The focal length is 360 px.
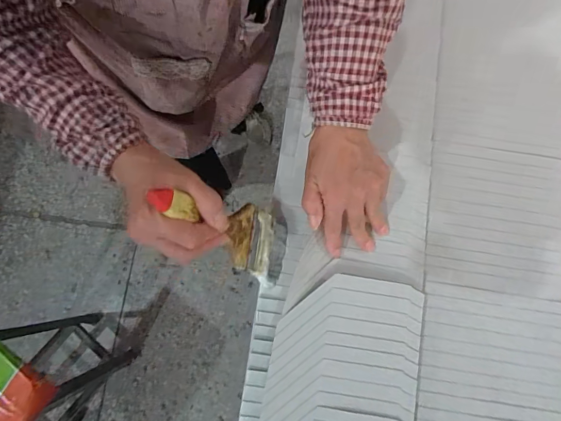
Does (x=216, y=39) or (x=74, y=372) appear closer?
(x=216, y=39)

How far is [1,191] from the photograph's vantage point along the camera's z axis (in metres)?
1.226

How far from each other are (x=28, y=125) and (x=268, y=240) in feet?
4.341

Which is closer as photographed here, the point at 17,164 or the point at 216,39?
the point at 216,39

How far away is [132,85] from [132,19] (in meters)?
0.124

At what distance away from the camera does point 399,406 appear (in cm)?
40.5

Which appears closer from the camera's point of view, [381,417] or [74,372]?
[381,417]

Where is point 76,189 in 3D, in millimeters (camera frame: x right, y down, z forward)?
(-713, -73, 1229)

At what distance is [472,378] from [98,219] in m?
1.143

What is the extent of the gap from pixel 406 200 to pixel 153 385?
1.004m

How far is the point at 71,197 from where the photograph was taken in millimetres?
1232

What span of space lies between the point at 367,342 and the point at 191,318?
0.844 m

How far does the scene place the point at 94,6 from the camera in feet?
1.257

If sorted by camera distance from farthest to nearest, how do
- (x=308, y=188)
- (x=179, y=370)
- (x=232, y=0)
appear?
1. (x=179, y=370)
2. (x=232, y=0)
3. (x=308, y=188)

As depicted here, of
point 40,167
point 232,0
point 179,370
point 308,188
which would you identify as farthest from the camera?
point 40,167

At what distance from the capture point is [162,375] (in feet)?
3.635

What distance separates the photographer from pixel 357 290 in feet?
1.380

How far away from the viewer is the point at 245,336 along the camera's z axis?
1139 millimetres

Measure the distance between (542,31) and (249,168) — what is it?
85.7 cm

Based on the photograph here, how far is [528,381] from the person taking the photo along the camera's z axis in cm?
44.4

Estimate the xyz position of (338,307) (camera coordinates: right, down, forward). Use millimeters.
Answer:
(64, 109, 415)

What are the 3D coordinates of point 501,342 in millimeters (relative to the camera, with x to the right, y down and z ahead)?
(261, 156, 450)

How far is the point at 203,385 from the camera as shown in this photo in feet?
3.628
